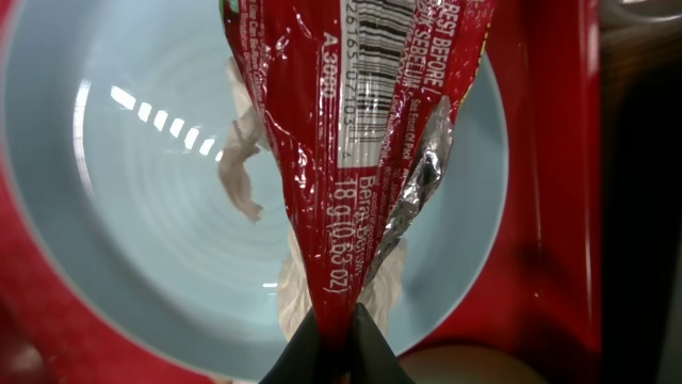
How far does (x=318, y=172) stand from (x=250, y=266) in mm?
101

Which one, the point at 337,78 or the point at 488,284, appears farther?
the point at 488,284

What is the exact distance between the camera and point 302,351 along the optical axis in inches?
2.58

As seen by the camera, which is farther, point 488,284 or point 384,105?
point 488,284

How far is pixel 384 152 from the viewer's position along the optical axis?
72 millimetres

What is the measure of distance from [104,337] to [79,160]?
0.105 m

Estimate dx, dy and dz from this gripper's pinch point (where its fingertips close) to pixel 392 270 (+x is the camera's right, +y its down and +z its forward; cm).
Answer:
(2.1, -0.5, 3.8)

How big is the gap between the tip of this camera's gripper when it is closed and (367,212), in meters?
0.038

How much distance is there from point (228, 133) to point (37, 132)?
0.238 ft

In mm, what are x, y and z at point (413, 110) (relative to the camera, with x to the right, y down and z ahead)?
(16, -17, 74)

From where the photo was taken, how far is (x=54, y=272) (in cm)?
17.5

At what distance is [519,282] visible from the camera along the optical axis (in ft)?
0.493

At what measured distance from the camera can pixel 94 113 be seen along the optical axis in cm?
13.5

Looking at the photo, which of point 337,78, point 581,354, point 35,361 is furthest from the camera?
point 35,361

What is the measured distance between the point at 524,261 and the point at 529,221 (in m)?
0.019

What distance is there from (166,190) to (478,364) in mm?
160

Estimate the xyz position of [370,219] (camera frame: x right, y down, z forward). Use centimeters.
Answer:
(0.7, 0.6, 7.4)

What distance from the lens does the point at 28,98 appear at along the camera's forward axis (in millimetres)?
126

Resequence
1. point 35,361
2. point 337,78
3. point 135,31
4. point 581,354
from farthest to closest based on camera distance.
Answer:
1. point 35,361
2. point 581,354
3. point 135,31
4. point 337,78

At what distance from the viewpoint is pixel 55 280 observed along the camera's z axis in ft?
0.579

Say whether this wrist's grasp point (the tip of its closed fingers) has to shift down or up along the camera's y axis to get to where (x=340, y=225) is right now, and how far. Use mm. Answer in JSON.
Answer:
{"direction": "up", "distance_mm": 28}

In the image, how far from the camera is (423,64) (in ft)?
0.239

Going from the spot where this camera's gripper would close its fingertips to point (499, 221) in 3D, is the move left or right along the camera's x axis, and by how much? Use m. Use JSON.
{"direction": "right", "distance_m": 0.055}

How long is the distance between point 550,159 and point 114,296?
192 mm

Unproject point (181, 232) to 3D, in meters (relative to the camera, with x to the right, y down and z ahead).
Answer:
(-0.070, 0.018, 0.154)

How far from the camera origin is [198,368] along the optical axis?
0.521ft

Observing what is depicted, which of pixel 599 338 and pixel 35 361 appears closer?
pixel 599 338
